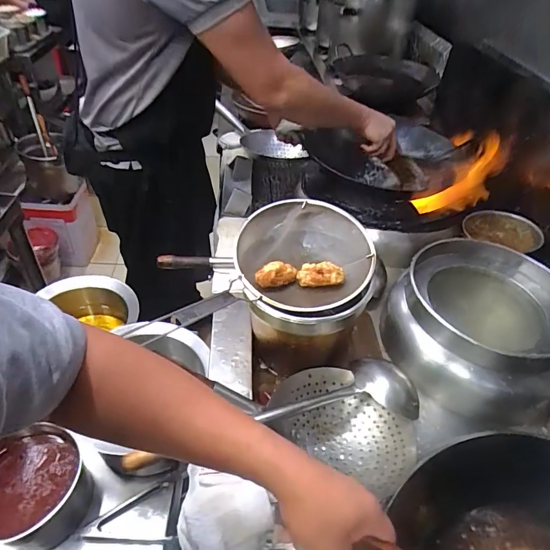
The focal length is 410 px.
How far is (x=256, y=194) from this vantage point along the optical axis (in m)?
1.386

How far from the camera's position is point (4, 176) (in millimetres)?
1499

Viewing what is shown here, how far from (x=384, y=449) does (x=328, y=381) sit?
0.478 feet

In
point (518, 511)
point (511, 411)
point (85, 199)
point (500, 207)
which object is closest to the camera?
point (518, 511)

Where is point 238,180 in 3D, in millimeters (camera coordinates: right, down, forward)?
(-101, -264, 1131)

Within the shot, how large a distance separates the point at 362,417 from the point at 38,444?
60.5cm

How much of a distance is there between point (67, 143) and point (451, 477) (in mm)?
998

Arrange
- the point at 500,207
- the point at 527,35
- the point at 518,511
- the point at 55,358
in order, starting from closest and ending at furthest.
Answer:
the point at 55,358
the point at 518,511
the point at 527,35
the point at 500,207

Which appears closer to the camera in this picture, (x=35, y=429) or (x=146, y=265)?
(x=35, y=429)

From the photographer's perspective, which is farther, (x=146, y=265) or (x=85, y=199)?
(x=85, y=199)

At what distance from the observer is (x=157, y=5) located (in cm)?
56.8

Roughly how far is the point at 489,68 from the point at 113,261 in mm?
1717

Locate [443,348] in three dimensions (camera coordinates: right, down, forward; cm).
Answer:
(31.3, 13.7, 75.5)

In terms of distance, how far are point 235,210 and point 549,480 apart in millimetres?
783

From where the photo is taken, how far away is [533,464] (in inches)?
21.01

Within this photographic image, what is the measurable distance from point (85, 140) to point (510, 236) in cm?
97.2

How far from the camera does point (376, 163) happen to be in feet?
3.629

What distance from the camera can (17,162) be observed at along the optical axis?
146.5 centimetres

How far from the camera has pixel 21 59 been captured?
1249 millimetres

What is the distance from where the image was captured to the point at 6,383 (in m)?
0.259

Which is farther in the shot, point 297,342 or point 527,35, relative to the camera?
point 527,35

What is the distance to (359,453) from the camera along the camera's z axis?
68.3cm

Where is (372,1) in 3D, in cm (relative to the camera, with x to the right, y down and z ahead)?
(29.7, -83.1, 123.6)
